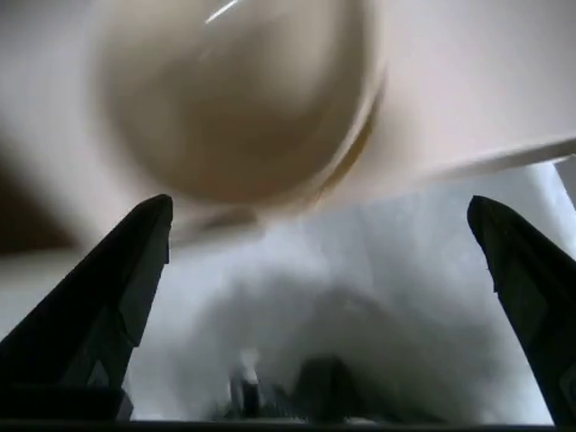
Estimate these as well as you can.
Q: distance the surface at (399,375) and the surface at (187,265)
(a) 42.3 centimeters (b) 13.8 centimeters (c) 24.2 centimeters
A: (a)
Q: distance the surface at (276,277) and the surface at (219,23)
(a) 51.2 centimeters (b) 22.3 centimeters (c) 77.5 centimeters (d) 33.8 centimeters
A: (a)
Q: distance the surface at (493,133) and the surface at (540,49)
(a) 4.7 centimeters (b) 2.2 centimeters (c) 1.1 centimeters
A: (a)
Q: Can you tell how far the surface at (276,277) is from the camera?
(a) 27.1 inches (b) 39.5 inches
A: (a)
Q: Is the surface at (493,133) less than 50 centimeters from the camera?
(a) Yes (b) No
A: (a)
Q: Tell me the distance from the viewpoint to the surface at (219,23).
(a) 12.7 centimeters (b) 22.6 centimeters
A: (b)
